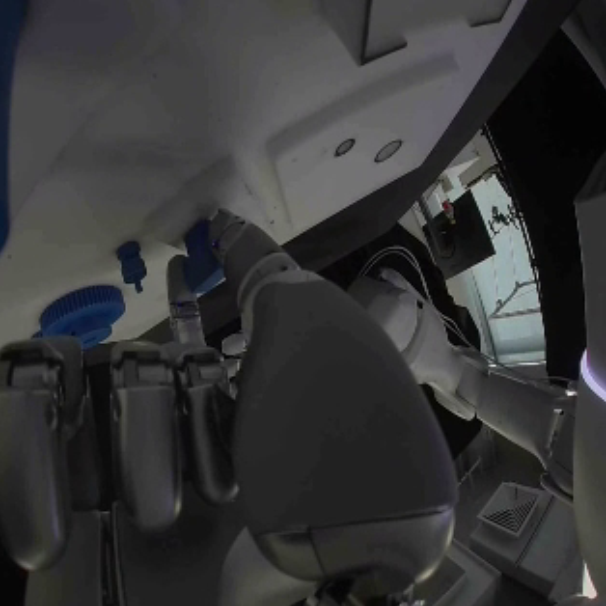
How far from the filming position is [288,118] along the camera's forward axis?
4.06 inches

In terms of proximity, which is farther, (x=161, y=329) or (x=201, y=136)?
(x=161, y=329)

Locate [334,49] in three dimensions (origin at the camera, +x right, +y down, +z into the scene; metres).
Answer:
(0.015, -0.073, 0.079)

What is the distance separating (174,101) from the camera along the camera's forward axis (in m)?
0.065

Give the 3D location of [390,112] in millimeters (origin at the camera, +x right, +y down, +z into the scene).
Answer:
(53, -85, 132)

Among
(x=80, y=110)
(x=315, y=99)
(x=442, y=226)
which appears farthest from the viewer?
(x=442, y=226)

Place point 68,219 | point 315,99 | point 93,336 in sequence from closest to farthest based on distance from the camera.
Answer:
1. point 68,219
2. point 315,99
3. point 93,336

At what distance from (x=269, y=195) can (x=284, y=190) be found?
0.42 inches

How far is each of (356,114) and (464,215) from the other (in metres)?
1.697

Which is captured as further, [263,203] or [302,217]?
[302,217]

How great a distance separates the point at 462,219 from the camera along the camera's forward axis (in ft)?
4.817

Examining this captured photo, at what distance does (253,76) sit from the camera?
0.073 m

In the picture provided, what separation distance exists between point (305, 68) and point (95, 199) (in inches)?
3.50

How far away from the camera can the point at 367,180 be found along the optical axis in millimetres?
213

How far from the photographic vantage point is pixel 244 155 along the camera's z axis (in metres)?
0.110

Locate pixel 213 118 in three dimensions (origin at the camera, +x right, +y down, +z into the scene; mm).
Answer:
(-30, -54, 82)

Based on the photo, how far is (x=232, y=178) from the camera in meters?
0.114

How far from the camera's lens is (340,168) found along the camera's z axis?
0.165 metres

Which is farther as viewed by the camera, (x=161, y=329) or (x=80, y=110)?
(x=161, y=329)

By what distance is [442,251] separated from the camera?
158.6 centimetres

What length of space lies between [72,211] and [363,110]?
0.136m

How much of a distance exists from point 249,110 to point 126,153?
0.155 feet

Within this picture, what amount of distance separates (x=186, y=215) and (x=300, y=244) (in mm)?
211
